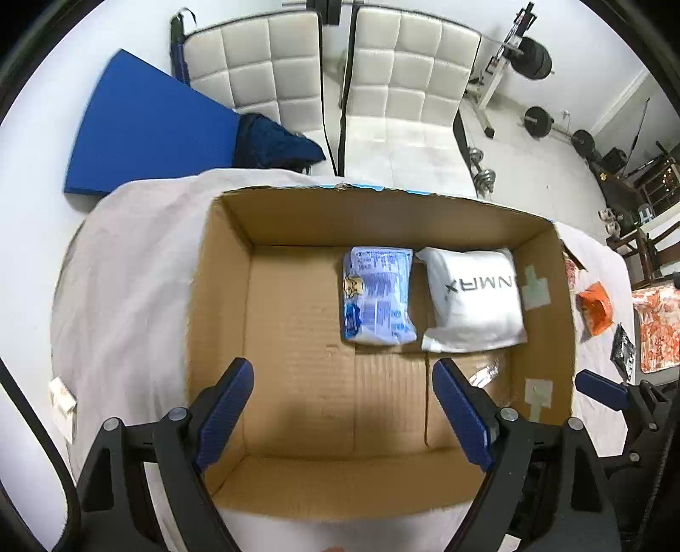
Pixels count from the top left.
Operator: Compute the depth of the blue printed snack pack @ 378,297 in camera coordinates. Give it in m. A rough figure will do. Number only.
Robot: 0.24
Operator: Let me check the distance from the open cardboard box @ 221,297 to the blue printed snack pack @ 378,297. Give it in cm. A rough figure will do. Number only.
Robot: 14
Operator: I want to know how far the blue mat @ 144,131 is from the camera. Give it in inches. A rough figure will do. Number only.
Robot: 13
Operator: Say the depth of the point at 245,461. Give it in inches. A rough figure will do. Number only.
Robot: 8
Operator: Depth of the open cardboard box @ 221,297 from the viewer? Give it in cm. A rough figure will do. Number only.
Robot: 21
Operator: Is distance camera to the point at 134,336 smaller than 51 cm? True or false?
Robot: True.
